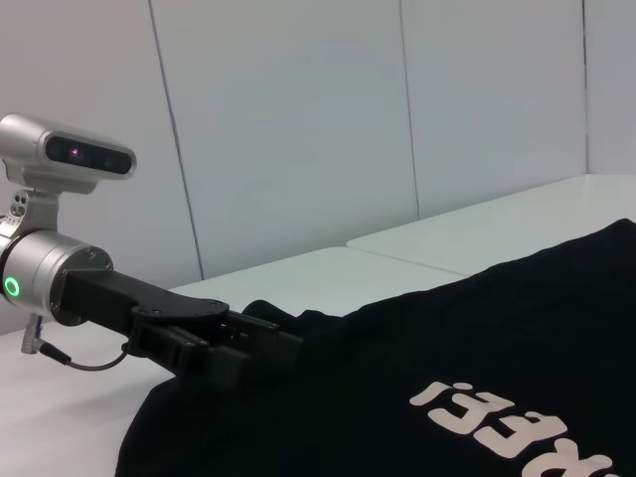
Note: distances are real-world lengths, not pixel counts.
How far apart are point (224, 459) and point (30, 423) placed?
192mm

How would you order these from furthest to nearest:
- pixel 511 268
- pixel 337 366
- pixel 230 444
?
1. pixel 511 268
2. pixel 337 366
3. pixel 230 444

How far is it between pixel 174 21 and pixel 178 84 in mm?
81

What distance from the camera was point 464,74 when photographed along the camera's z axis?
1.04m

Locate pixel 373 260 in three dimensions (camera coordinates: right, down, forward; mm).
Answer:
(66, 28, 808)

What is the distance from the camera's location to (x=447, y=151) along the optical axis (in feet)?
3.45

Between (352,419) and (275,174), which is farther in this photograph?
(275,174)

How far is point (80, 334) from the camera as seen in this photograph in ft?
2.21

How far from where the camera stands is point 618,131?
1126 mm

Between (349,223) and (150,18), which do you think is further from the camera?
(349,223)

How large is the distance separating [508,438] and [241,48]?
0.67m

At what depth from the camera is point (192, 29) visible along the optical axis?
0.82 meters

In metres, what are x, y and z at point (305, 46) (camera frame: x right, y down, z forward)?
(-0.028, -0.288, 0.898)

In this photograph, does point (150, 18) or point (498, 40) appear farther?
point (498, 40)

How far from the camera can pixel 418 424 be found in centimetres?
39.2

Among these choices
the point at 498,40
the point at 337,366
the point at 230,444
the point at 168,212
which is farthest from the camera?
the point at 498,40

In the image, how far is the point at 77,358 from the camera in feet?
1.98

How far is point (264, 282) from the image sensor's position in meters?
0.77

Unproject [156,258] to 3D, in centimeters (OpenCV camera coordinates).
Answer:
(-23.8, 2.7, 85.6)

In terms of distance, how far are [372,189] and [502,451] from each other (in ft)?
2.22

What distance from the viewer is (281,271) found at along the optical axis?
31.97 inches

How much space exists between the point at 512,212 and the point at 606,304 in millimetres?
455

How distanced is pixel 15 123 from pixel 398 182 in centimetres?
68.3
